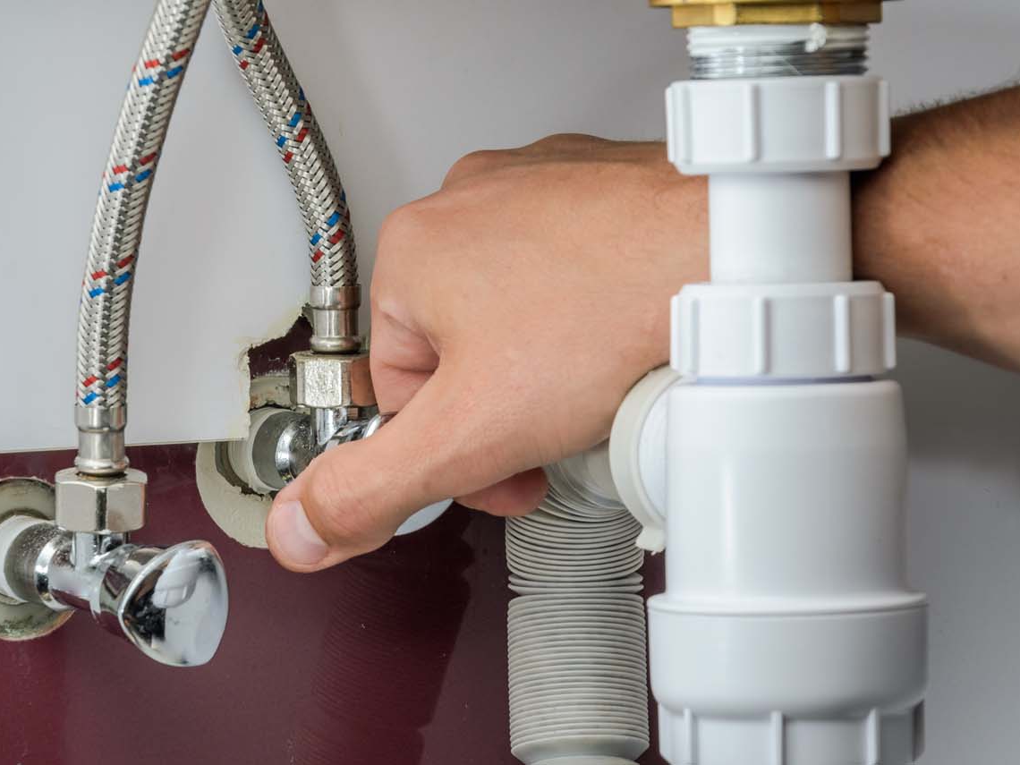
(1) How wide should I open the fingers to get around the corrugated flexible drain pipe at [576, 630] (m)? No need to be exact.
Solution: 0.04 m
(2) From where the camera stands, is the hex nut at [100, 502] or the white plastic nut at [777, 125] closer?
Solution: the white plastic nut
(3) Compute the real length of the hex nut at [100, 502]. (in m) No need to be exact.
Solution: 0.02 m
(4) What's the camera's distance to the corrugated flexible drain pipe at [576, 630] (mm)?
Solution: 651 mm
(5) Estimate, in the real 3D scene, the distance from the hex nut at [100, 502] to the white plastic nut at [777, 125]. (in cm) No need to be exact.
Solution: 21 cm
